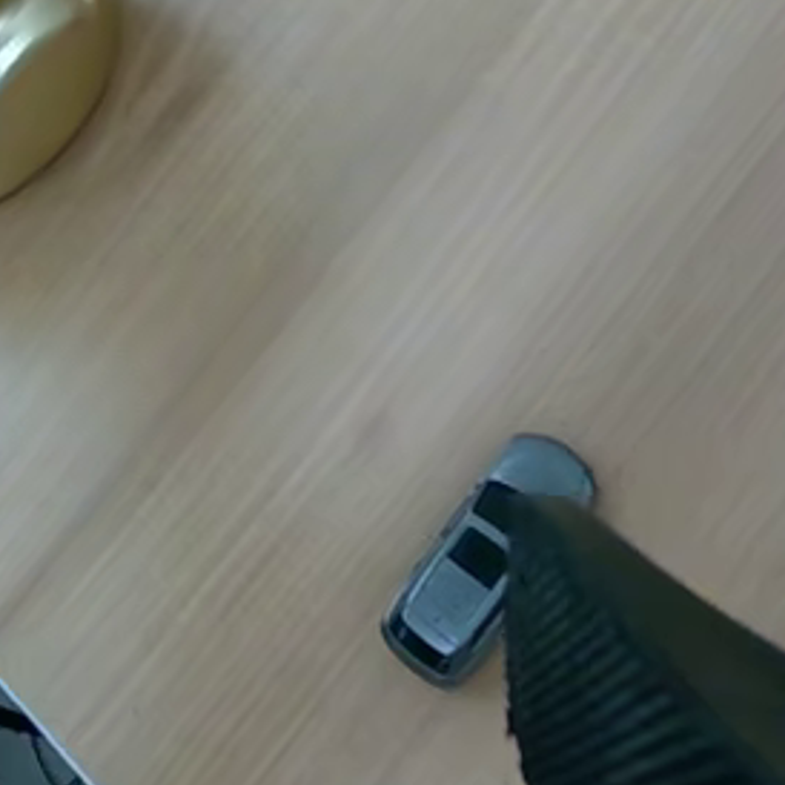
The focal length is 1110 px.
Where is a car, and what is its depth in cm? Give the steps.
Position in the image: (442, 623)
Edge pixels: (410, 669), (566, 446)
Apparent span = sqrt((566 - 410)^2 + (669 - 446)^2) = 272 px
Real span ≈ 6.8 cm
Distance = focal length * real span / apparent span = 1110 * 6.8 / 272 = 27.8 cm
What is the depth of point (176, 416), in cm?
33.5
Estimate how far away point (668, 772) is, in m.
0.074
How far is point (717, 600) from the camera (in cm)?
27.2
